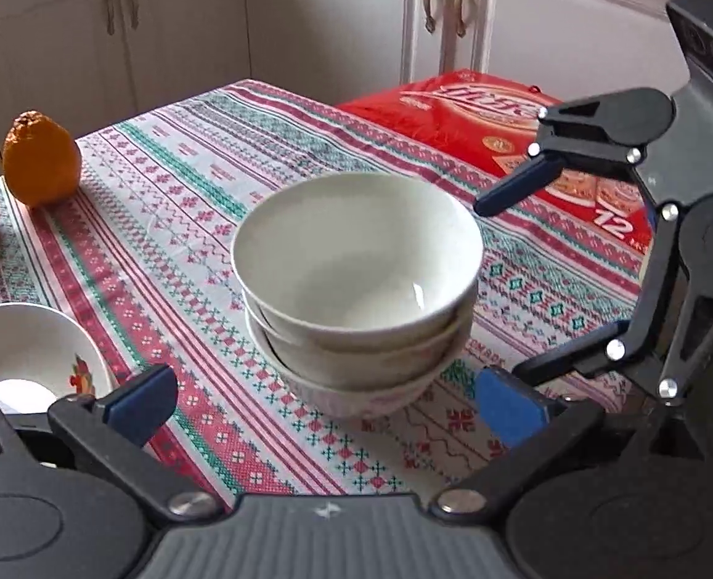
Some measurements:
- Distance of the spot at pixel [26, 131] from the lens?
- About 31.0cm
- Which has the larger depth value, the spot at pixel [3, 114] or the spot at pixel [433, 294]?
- The spot at pixel [3, 114]
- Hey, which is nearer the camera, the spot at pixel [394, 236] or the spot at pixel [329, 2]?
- The spot at pixel [394, 236]
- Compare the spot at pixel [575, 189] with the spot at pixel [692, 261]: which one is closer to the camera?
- The spot at pixel [692, 261]
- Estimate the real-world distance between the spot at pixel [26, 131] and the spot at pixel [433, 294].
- About 36.6cm
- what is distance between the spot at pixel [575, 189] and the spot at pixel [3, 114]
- About 108.6cm
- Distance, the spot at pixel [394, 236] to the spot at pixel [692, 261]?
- About 14.8cm
